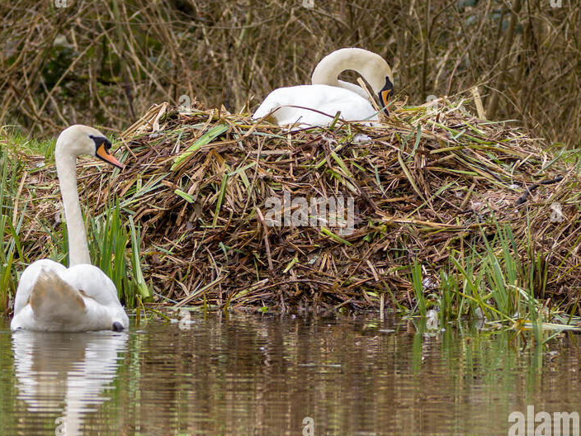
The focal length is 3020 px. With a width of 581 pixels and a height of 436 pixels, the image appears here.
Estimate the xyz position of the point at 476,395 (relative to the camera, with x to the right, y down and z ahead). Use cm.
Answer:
(60, 57, 978)

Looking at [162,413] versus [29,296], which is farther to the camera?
[29,296]

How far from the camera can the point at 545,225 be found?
16164 millimetres

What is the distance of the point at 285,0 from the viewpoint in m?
27.3

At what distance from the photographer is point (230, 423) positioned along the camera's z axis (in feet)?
28.2

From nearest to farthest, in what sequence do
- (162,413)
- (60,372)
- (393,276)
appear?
(162,413)
(60,372)
(393,276)

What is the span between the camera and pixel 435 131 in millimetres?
18893

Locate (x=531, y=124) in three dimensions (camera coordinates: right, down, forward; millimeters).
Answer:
(2042, -795, 25654)

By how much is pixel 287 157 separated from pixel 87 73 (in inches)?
549

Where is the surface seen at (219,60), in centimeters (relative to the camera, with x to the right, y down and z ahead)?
(-67, -147, 2830)

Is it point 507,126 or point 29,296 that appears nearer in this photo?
point 29,296

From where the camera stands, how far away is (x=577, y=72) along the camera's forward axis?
25.9 metres

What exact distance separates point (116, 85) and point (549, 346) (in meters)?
20.3

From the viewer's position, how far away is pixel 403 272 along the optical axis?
16.7 meters

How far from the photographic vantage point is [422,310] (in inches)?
583

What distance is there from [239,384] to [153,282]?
6.86 m

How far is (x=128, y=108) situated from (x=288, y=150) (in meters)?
12.2

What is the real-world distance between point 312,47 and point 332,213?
9.56 meters

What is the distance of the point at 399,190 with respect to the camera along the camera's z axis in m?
18.1

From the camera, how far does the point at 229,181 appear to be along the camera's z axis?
58.2ft

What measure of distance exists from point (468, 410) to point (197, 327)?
5294 millimetres

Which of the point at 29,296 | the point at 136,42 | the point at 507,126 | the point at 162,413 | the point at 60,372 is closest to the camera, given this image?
the point at 162,413

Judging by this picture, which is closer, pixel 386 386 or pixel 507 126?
pixel 386 386
